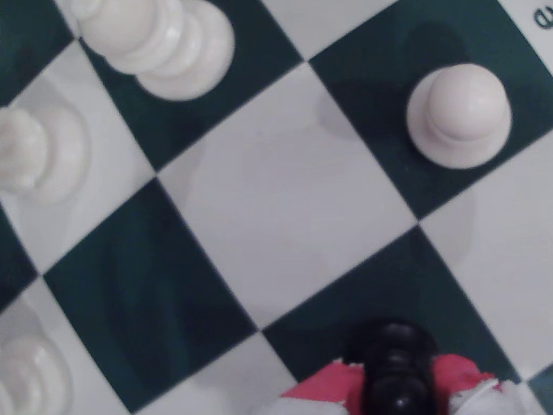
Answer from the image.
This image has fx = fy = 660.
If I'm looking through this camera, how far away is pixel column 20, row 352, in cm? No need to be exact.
13 cm
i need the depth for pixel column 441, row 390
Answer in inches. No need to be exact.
4 in
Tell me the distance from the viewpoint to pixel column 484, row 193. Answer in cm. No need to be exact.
12 cm
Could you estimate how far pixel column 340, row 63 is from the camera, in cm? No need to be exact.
12 cm
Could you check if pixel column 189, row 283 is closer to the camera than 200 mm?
yes
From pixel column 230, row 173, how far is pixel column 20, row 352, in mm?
64 mm
